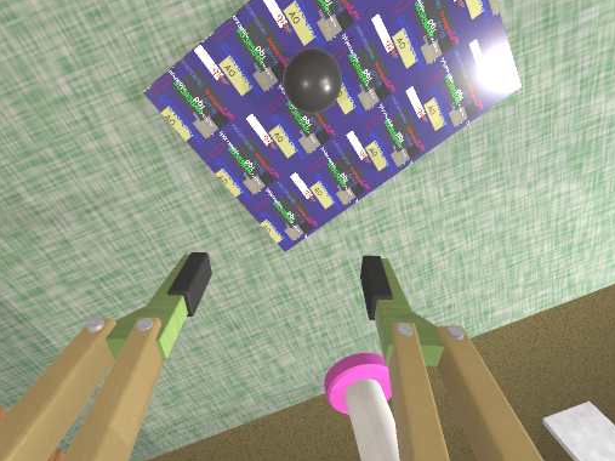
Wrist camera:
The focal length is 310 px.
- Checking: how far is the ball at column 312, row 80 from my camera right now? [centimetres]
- Maybe 19.1 cm.
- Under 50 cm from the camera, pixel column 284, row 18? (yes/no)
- Yes.
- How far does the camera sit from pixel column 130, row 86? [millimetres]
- It's roughly 228 mm from the lens.
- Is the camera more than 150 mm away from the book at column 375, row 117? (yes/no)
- Yes.
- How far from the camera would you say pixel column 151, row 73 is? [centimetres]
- Looks like 22.6 cm.
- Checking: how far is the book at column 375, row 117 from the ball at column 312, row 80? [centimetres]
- Around 7.4 cm, point to point.
